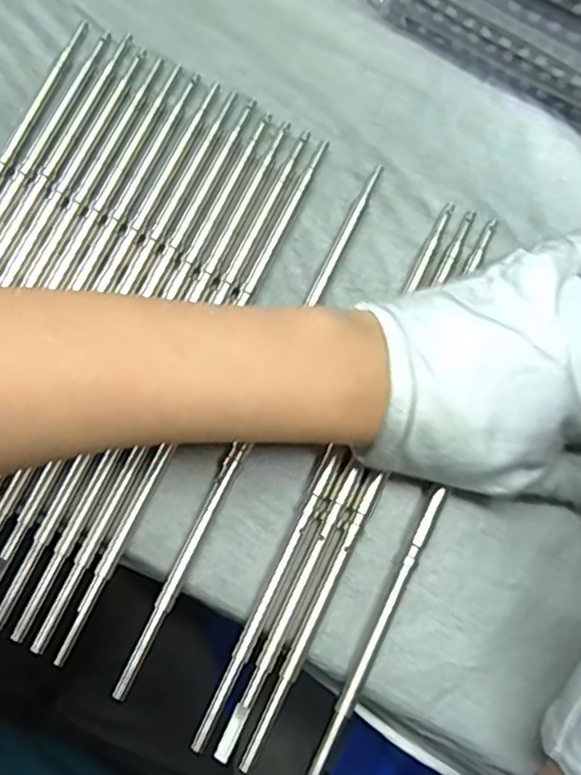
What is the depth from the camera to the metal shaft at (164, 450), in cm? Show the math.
Edges: (306, 133), (42, 652)
True span across the view ≈ 25.8 cm
Apparent span = sqrt((306 - 42)^2 + (652 - 133)^2) = 582 px
Focal length ≈ 650 px
Distance = focal length * true span / apparent span = 650 * 25.8 / 582 = 28.8 cm
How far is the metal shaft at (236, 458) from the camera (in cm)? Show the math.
Edges: (377, 169), (118, 698)
True span across the view ≈ 26.0 cm
Apparent span = sqrt((377 - 118)^2 + (698 - 169)^2) = 589 px
Distance = focal length * true span / apparent span = 650 * 26.0 / 589 = 28.7 cm
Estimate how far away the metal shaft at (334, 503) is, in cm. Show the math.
Edges: (472, 213), (224, 765)
True span across the view ≈ 26.4 cm
Apparent span = sqrt((472 - 224)^2 + (765 - 213)^2) = 605 px
Distance = focal length * true span / apparent span = 650 * 26.4 / 605 = 28.4 cm
